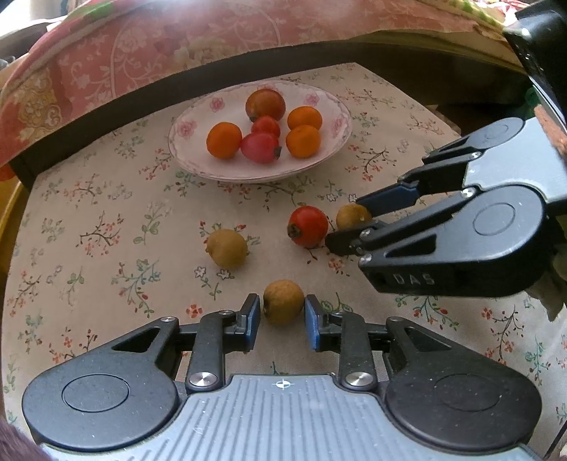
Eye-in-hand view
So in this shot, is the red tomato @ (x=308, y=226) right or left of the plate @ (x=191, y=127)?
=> right
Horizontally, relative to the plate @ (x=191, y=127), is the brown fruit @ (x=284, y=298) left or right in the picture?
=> right
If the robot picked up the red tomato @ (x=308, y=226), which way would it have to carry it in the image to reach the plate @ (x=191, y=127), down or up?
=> up
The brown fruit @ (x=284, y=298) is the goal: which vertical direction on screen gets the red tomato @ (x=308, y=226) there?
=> down
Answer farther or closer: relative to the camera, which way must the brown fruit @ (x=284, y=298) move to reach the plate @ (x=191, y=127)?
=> farther
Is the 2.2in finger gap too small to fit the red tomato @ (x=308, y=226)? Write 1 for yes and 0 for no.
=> 0
